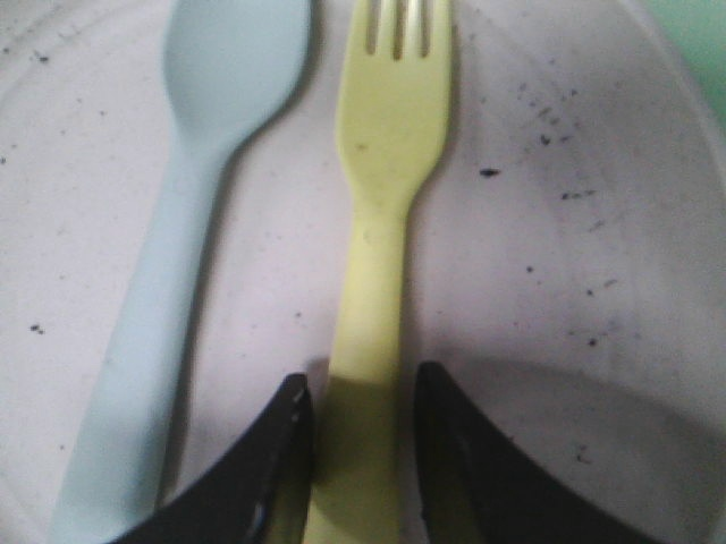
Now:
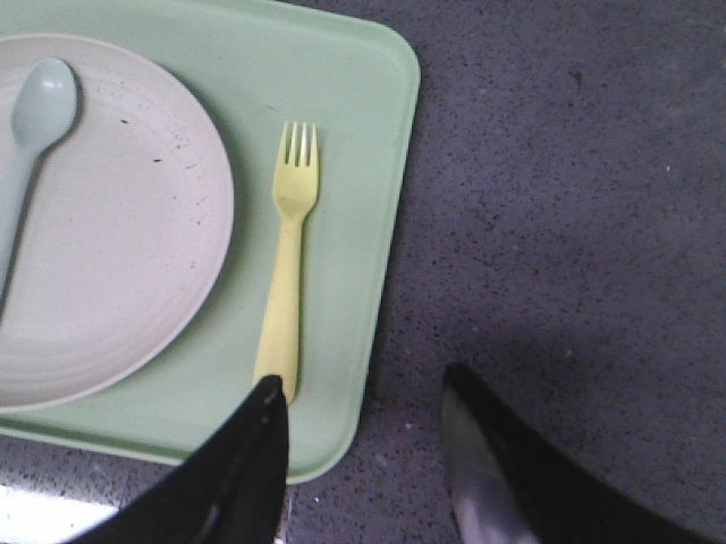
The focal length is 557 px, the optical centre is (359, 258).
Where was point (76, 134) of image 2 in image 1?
[306, 101]
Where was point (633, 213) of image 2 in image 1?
out of view
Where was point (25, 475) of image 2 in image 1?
out of view
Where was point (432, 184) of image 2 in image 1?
out of view
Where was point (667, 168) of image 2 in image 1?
out of view
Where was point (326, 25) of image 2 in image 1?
out of view
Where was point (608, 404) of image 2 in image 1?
out of view
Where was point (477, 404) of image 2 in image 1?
on the gripper
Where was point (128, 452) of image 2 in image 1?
out of view
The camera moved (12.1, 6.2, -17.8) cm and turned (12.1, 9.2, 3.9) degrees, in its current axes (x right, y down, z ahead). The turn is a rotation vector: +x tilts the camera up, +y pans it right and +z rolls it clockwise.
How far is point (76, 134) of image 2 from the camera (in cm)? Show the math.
In image 1: (306, 101)
Lens distortion: small
Without the rotation = (306, 101) rotated by (-12.1, -9.2, -3.9) degrees = (210, 227)
Disparity in x = 210 - 76 = 134 px
Pixels from centre = 210 - 359 = -149 px
Depth = (focal length · move right - pixels from centre · move ahead) / disparity = (557 · 12.1 - (-149) · (-17.8)) / 134 = (6739.7 - 2652.2) / 134 = 4087.5 / 134 = 30.5 cm
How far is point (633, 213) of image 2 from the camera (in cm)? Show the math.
In image 1: out of view, so can't triangulate
Depth by eye ≈ 33.2 cm
